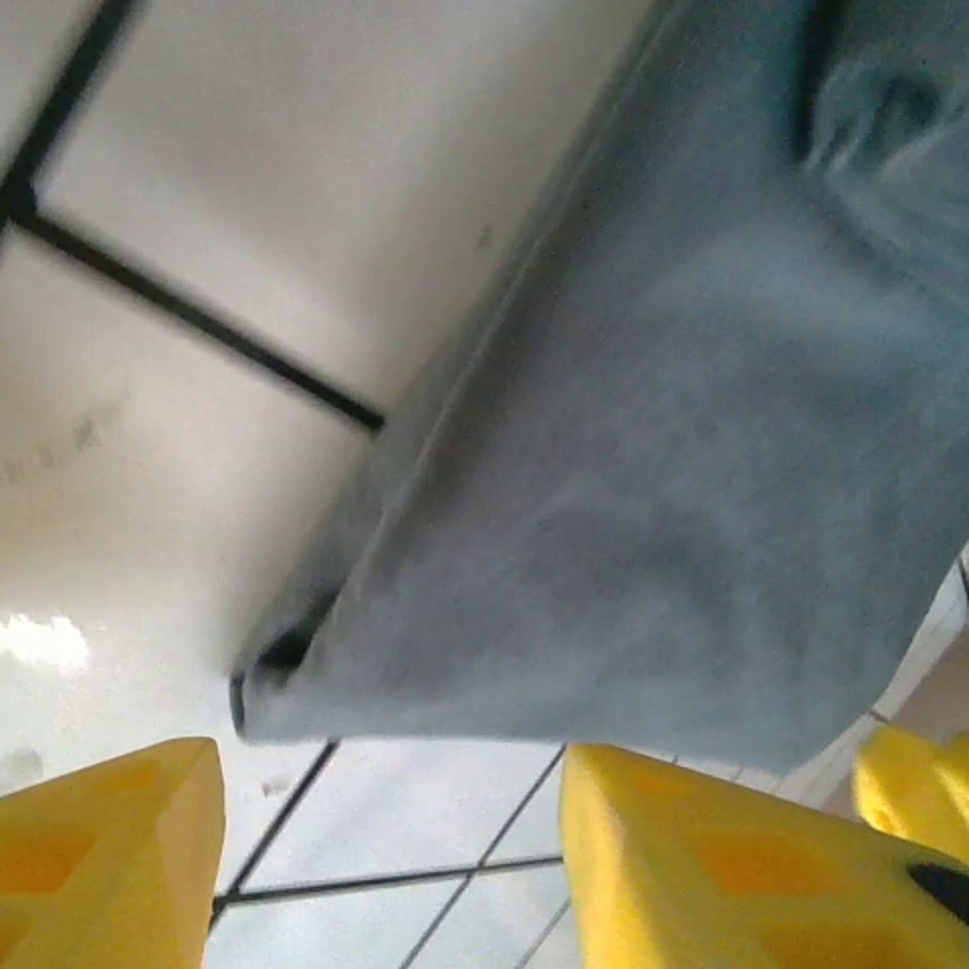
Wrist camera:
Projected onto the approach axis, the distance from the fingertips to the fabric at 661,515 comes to 0.07 m.
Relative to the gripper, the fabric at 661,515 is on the right.
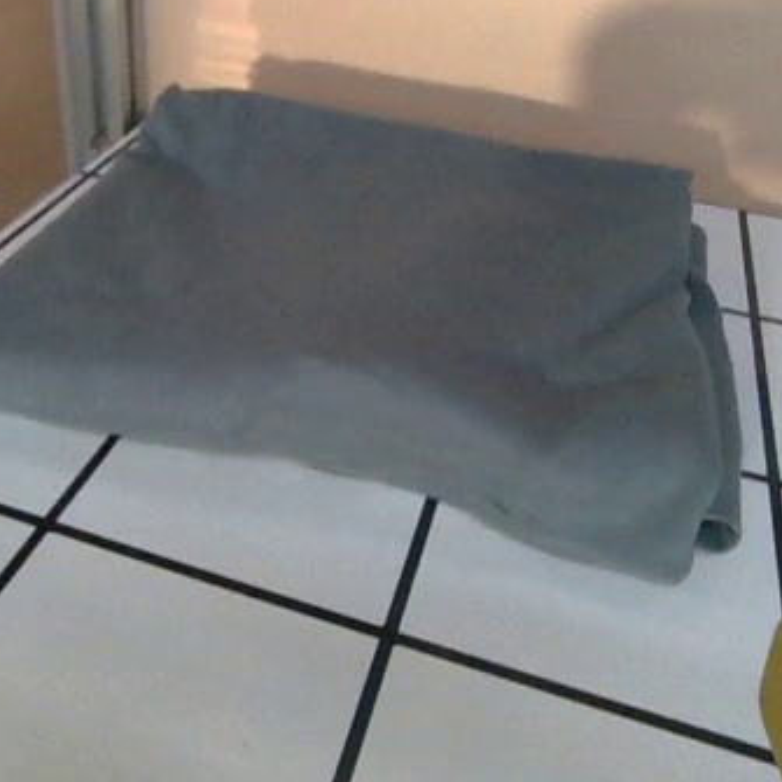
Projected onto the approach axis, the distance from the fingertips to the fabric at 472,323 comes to 0.20 m.
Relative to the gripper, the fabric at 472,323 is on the right.
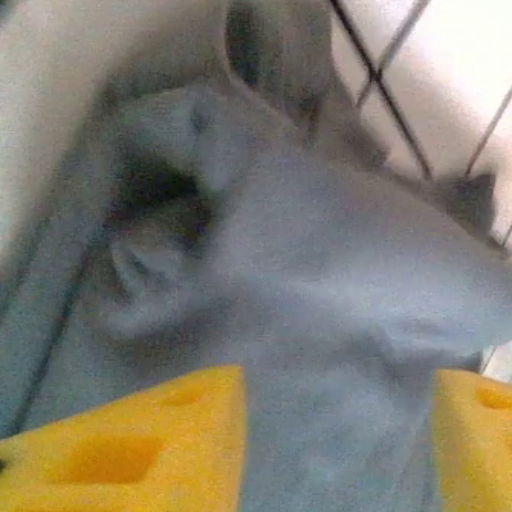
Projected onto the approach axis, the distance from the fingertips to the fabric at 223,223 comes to 0.04 m.
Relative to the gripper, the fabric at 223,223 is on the left.
